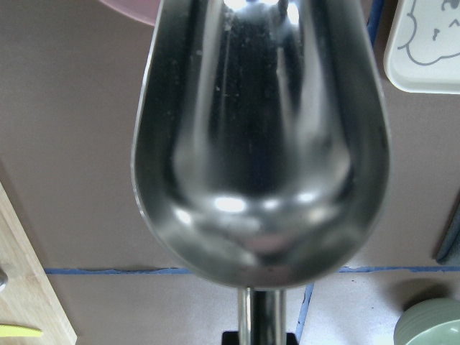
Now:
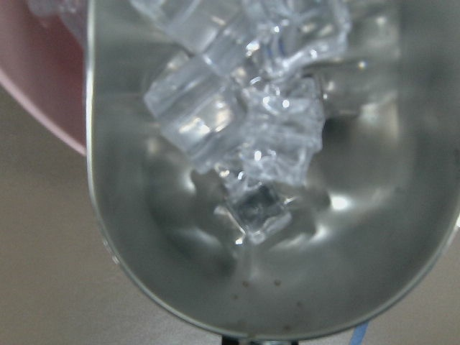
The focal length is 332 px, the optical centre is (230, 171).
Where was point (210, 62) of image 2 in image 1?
out of view
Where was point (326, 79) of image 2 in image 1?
out of view
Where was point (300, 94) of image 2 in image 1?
out of view
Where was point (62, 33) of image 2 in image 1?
out of view
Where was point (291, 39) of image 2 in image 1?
out of view
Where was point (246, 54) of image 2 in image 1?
out of view
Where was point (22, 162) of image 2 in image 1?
[77, 69]
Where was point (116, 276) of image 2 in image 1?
hidden
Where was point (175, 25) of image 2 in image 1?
out of view
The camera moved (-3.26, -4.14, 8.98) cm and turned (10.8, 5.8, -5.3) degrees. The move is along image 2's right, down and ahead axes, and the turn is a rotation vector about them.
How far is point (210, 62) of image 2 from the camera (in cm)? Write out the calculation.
In image 1: out of view, so can't triangulate
Depth by eye ≈ 12.1 cm
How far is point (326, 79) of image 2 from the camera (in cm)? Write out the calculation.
In image 1: out of view, so can't triangulate
Depth by eye ≈ 13.4 cm
